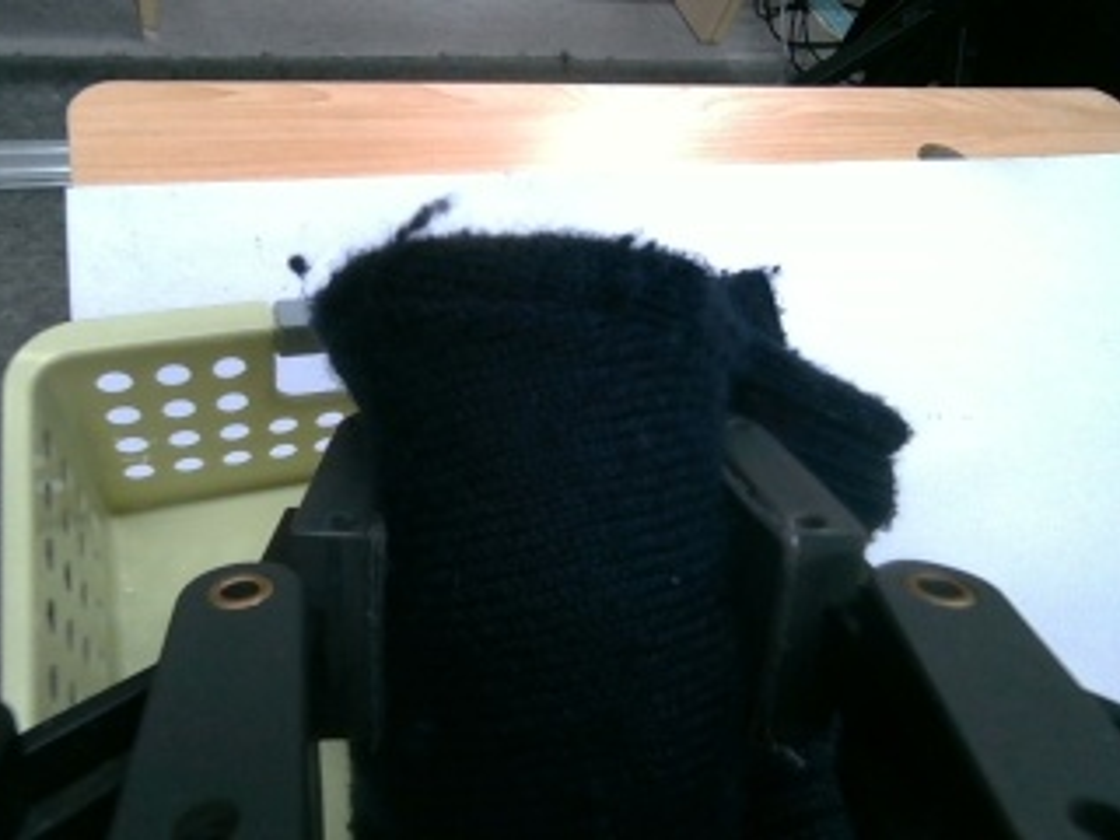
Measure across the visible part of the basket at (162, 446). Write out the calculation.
True span ≈ 8.9 cm
Edge pixels: (5, 583), (272, 325)
Apparent span = √((272 - 5)² + (583 - 325)²) = 371 px
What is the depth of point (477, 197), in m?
0.372
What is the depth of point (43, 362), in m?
0.189
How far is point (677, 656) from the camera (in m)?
0.078
